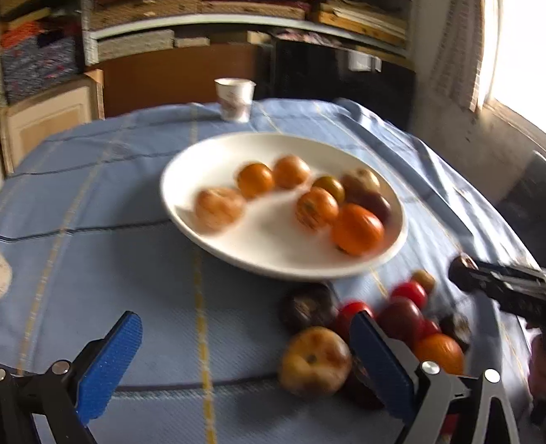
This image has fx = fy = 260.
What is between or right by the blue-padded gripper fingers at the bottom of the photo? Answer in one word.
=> Fruit
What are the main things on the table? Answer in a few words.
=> Bowl, cup, assorted fruit, cloth
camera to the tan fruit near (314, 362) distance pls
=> 0.131 m
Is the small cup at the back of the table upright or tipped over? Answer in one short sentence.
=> The cup is standing upright.
